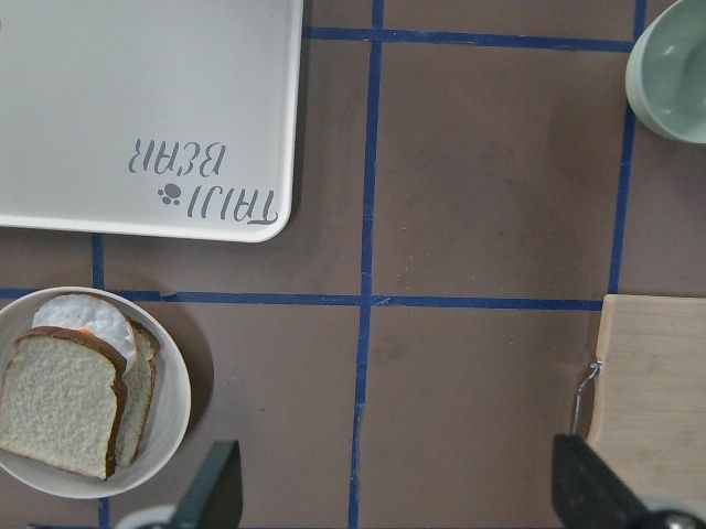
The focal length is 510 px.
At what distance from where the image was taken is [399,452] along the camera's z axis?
497 millimetres

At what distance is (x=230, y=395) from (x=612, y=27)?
1.590 ft

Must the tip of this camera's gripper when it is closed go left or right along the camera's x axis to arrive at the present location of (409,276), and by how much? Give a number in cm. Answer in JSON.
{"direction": "right", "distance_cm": 3.6}

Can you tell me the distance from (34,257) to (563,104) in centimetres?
49.6

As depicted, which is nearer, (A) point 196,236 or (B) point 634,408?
(A) point 196,236

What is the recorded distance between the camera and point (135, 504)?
496 mm

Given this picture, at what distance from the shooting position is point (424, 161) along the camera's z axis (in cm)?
46.1

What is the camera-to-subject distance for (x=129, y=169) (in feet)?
1.47

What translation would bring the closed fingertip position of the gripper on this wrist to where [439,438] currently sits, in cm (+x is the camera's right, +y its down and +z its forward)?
(6.7, 11.3, 33.7)

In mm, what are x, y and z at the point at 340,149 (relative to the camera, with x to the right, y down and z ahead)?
(-17, -100, 456)

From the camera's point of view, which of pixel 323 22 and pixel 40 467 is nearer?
pixel 323 22

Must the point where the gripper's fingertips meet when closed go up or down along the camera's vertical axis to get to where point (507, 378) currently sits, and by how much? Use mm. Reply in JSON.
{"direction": "down", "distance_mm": 53}

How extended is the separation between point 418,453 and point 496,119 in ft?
1.07

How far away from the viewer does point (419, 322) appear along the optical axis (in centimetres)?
48.1

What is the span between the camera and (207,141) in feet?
1.47

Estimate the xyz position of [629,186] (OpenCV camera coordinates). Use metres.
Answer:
(0.250, -0.069, 0.473)

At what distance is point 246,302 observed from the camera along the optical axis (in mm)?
471

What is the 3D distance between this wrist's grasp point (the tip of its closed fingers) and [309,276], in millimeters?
319

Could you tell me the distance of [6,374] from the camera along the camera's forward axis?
435mm

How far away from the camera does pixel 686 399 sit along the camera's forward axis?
488 millimetres

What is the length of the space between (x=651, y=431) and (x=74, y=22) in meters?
0.64

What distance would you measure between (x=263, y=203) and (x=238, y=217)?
25mm

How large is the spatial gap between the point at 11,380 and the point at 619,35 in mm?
614

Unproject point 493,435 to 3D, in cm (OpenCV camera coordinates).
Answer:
(13.1, 17.1, 49.9)

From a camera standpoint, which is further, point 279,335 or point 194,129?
point 279,335
